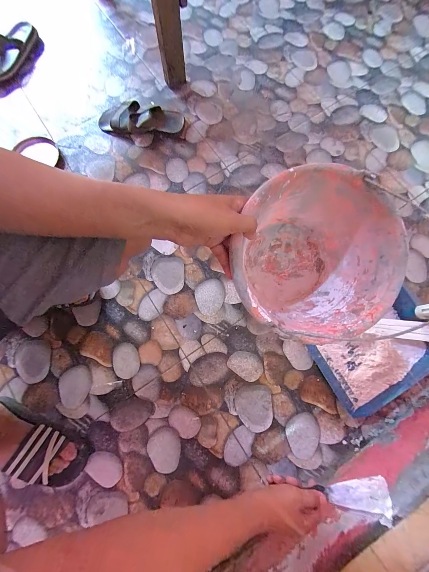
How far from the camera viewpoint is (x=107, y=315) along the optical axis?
22.82 inches

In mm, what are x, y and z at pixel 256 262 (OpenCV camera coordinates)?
(86, -48, 451)

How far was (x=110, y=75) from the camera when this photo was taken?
0.849 metres

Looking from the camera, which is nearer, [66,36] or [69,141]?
[69,141]

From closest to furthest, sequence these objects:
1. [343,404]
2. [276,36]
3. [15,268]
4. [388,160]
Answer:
[15,268] < [343,404] < [388,160] < [276,36]

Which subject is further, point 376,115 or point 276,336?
point 376,115

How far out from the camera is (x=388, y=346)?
0.525 meters

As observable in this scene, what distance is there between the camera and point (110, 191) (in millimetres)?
247

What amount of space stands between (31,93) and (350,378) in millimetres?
1454

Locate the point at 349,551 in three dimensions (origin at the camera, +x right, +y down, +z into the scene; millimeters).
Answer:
(217, 428, 355)

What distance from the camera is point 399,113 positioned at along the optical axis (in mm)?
712

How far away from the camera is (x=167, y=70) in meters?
0.801

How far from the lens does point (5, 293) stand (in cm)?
29.8

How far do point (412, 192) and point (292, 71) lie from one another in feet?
1.928

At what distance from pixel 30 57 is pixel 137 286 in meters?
1.064

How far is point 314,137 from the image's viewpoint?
0.700 m

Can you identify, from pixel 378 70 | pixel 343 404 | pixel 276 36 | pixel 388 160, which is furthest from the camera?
pixel 276 36

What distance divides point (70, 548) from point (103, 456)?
1.083ft

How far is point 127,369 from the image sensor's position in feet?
1.805

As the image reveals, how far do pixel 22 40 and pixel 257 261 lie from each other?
51.55 inches

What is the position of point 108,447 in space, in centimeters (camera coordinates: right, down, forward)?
(-24.8, 37.6, 51.4)

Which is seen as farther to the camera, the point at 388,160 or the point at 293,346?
the point at 388,160

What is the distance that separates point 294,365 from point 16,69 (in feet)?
4.708
